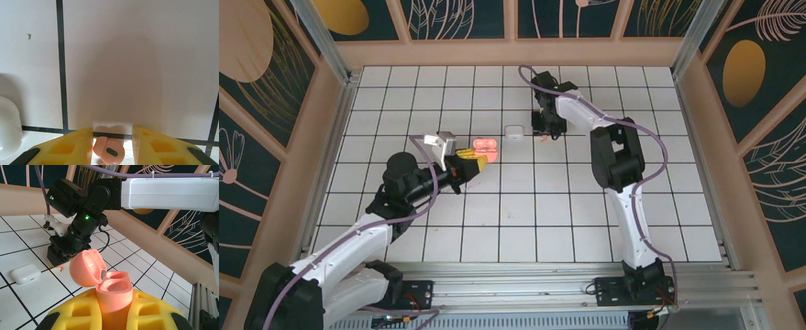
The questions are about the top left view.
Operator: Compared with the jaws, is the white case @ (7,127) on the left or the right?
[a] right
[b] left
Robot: b
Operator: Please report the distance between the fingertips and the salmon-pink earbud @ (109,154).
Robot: 13 mm.
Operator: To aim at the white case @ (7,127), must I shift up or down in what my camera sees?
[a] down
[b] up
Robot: b
